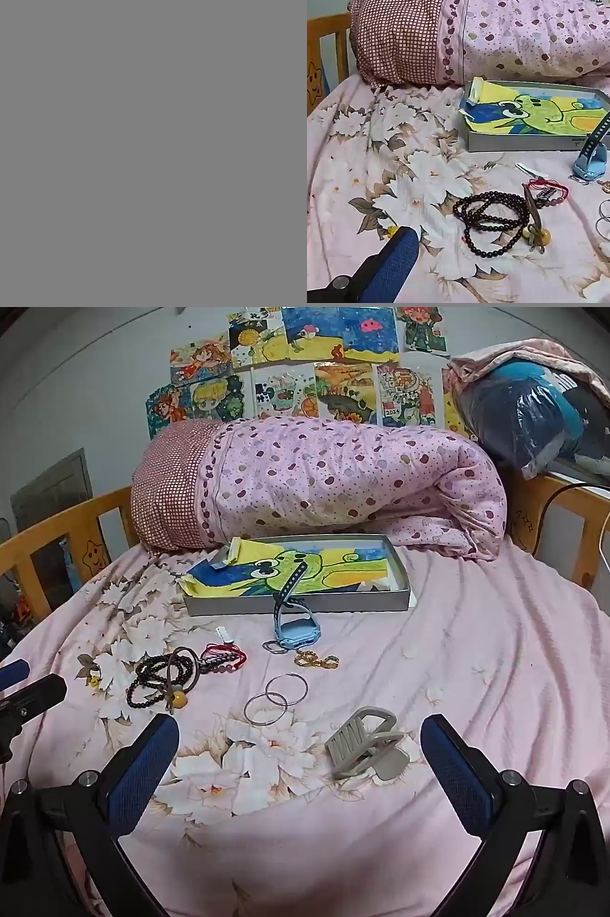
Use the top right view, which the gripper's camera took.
Given 13 in, is pixel (489, 43) nearer the camera than that?
Answer:
no
checking depth order, pixel (541, 36) or pixel (510, 188) nearer the camera?
Answer:
pixel (510, 188)
need distance pixel (510, 188) to pixel (430, 296)
Answer:
7 in
